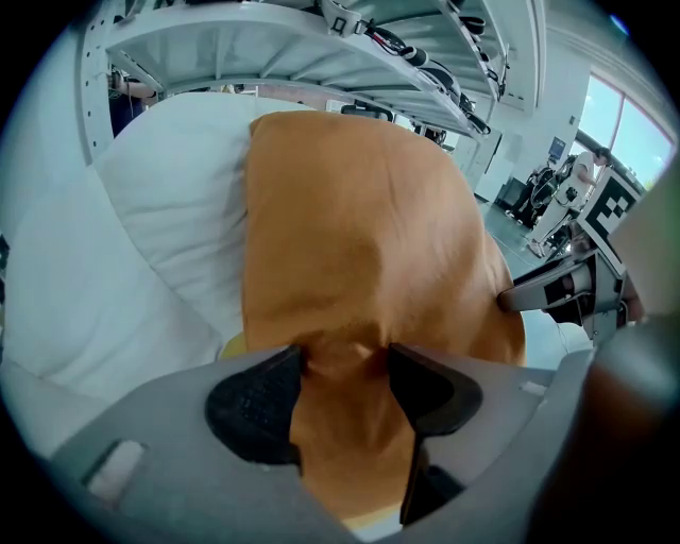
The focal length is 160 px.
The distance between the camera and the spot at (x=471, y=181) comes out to 2697 millimetres.
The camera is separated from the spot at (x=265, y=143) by 130 millimetres.
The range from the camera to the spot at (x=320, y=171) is 117 millimetres.
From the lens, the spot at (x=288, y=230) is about 107 millimetres away.
